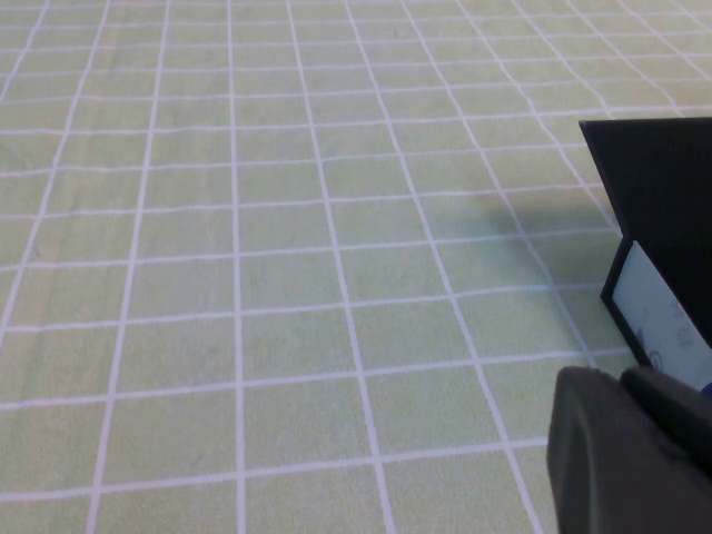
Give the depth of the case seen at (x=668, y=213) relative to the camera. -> Approximately 25.9 cm
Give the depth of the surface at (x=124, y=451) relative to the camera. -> Approximately 23.8 cm
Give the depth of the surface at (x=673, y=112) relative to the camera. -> Approximately 41.2 cm
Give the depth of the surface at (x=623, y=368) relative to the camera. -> Approximately 26.7 cm
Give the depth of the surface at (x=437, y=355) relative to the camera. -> Approximately 27.1 cm
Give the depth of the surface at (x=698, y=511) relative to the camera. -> Approximately 6.6 cm
